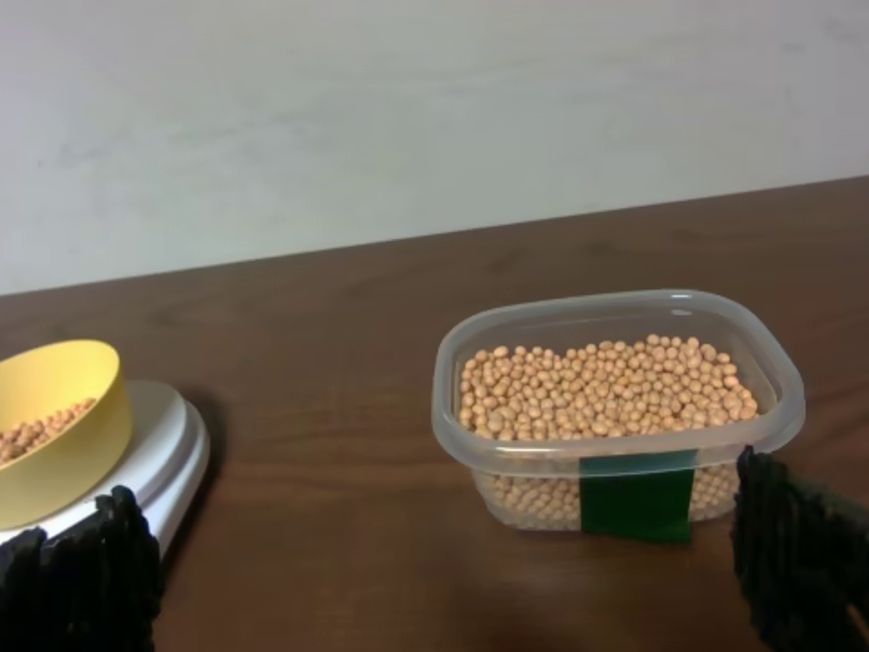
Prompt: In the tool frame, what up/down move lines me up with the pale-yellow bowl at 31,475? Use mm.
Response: Down by 117 millimeters

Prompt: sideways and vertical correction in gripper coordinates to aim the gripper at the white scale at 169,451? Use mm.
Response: Left by 147 millimeters and down by 134 millimeters

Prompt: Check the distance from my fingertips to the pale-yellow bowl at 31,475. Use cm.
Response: 27.7 centimeters

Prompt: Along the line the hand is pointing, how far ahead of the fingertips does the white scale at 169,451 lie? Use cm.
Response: 20.1 centimeters

